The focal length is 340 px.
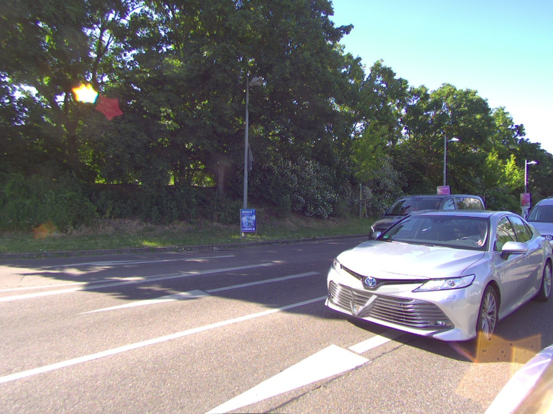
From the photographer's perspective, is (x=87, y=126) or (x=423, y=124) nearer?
(x=87, y=126)

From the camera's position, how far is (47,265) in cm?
797

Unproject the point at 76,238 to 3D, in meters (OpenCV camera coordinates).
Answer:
(-6.70, 1.02, 11.07)

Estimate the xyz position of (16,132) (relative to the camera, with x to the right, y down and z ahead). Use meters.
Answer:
(-11.47, -3.17, 14.33)

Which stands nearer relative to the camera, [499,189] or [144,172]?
[144,172]

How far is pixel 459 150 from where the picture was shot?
112ft

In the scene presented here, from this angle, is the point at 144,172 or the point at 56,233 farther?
the point at 144,172

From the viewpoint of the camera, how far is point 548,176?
50.8 m

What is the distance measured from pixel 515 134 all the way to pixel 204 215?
49530 mm

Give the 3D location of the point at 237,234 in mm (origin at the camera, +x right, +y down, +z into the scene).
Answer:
(-1657, 1108, 14407)

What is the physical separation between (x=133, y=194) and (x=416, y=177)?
1123 inches

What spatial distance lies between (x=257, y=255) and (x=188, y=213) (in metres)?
5.99

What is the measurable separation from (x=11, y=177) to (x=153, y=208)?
5116 mm

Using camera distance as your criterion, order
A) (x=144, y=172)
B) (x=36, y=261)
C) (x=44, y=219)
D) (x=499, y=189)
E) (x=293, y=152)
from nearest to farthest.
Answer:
(x=36, y=261), (x=44, y=219), (x=144, y=172), (x=293, y=152), (x=499, y=189)

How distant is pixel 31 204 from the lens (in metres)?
11.3

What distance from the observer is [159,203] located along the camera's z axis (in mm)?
14684

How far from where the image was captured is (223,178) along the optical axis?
16546 mm

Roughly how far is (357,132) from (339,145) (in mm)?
6363

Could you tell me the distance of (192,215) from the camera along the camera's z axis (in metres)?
15.0

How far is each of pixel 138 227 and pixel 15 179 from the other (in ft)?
15.1

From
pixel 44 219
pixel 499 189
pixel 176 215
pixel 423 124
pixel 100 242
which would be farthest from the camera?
pixel 499 189

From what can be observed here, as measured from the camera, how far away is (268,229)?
1578 centimetres

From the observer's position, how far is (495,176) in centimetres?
3695
